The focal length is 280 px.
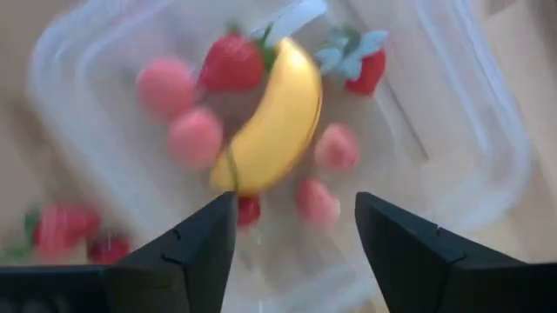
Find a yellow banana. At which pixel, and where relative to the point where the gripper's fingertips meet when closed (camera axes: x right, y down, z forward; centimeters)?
(274,123), offset (-1.2, -3.7, 4.8)

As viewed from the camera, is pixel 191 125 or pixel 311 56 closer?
pixel 191 125

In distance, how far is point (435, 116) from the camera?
200mm

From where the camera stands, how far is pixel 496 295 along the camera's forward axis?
0.049 m

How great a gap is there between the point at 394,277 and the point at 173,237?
62 mm

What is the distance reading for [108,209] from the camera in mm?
189

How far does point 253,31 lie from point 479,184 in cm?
19.7

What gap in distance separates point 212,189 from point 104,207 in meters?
0.074

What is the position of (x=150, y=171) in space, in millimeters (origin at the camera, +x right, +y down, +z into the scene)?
(-85, 10, 188)

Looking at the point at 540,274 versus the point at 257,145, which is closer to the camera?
the point at 540,274

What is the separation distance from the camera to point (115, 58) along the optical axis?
177 mm

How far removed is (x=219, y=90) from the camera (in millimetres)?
162

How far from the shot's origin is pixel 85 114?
0.592ft

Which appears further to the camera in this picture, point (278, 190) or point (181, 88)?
point (278, 190)

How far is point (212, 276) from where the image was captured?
74 mm

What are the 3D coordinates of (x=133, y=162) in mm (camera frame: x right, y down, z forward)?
(-96, 4, 187)

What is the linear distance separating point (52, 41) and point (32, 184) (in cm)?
9.3

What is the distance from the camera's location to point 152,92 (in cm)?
15.9
